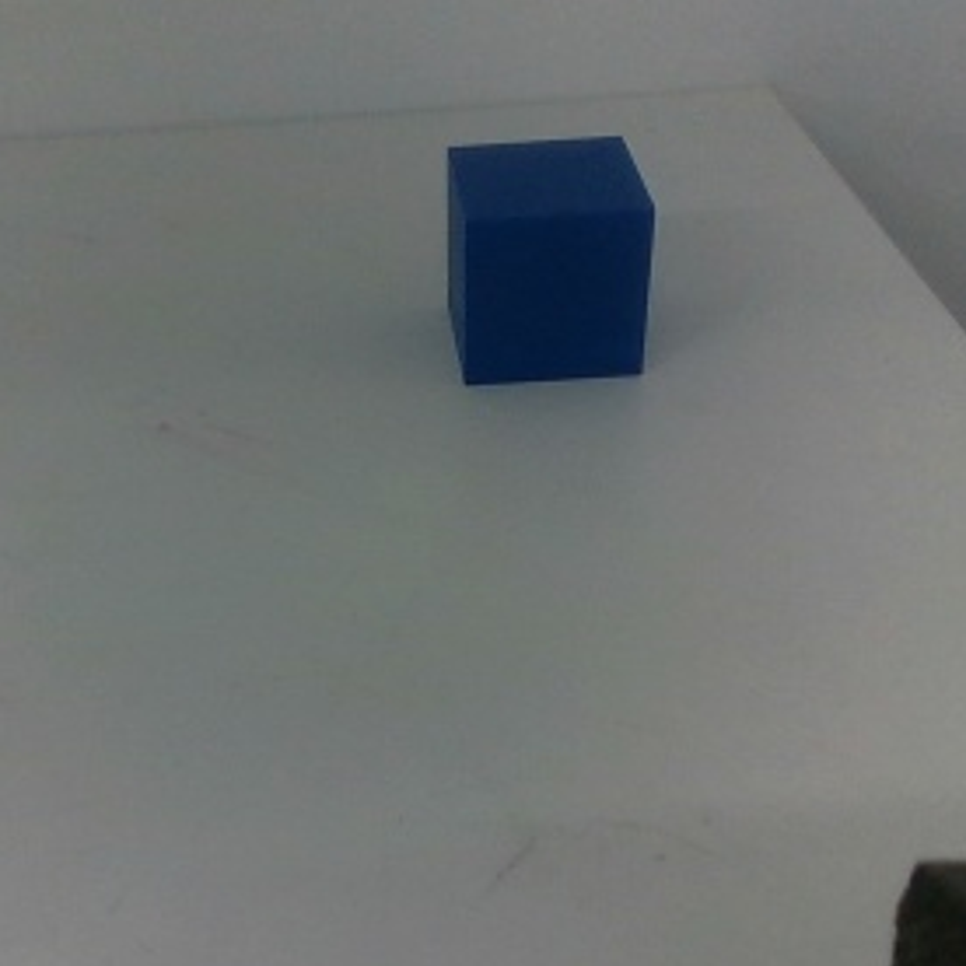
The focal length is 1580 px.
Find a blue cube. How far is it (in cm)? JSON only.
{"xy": [551, 211], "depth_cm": 42.1}
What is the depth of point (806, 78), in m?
0.626
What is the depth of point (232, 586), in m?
0.379
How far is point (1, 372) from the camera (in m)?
0.472
